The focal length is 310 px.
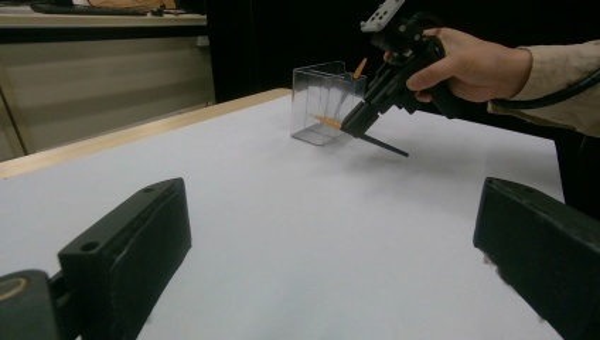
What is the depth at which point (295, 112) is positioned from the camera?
451 millimetres

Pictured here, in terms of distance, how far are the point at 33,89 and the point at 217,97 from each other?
2.364ft

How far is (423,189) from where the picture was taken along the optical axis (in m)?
0.360

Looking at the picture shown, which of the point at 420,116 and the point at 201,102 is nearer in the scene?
the point at 420,116

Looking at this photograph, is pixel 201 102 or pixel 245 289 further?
pixel 201 102

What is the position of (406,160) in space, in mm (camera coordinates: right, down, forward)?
(147, -13, 426)

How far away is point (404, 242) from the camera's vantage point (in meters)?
0.275

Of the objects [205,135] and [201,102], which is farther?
[201,102]

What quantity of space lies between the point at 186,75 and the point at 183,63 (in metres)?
0.073

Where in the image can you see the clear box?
(326, 104)

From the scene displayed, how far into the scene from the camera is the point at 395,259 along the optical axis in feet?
0.838

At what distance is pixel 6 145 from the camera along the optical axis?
45.93 inches

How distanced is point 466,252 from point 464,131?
34.0 centimetres

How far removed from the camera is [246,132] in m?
0.481

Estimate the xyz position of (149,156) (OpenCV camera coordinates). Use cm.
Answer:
(-19.1, -1.8, 38.7)

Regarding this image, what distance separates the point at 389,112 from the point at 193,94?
5.015 feet

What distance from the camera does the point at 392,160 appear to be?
423 mm

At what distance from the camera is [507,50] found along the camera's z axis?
32.7 cm
